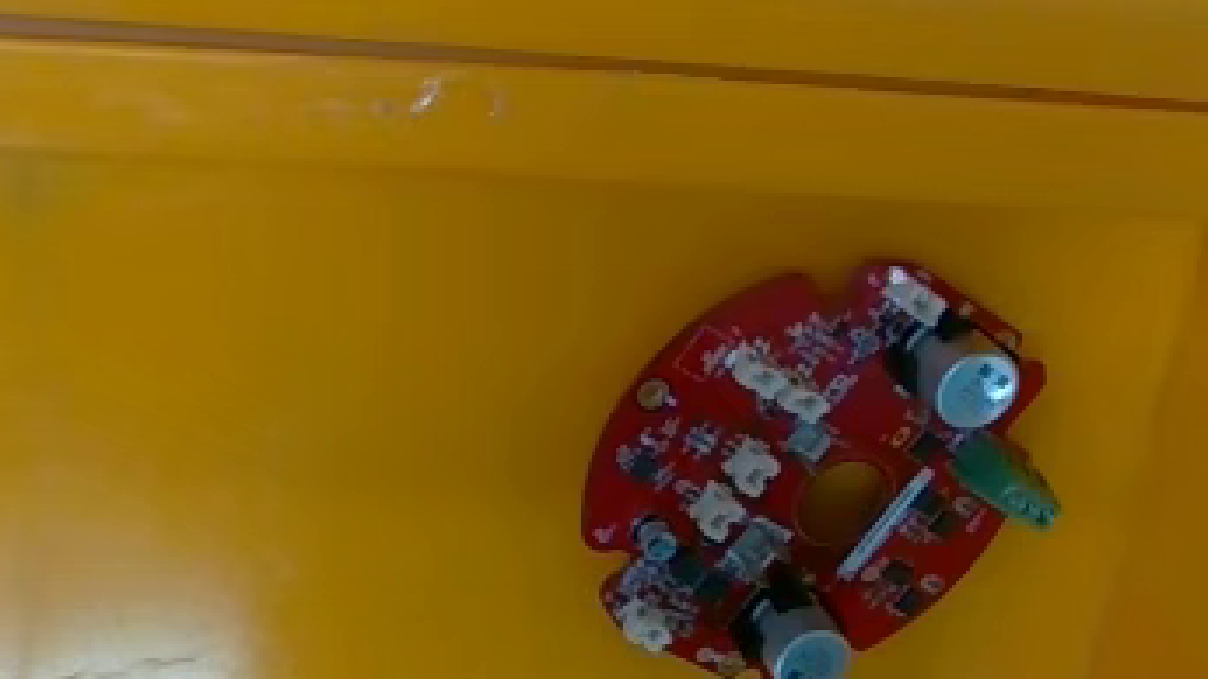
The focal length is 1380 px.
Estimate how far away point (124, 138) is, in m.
0.183
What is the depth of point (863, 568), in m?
0.279
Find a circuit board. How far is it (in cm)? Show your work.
Position in the image: (782, 428)
Endpoints: (613, 618), (1002, 319)
Size in pixels = √((1002 - 613)² + (618 - 319)²) = 491 px
Actual size ≈ 9.4 cm
Distance from the camera = focal length × actual size / size in pixels = 1380 × 9.4 / 491 = 26.4 cm
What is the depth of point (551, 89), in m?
0.182
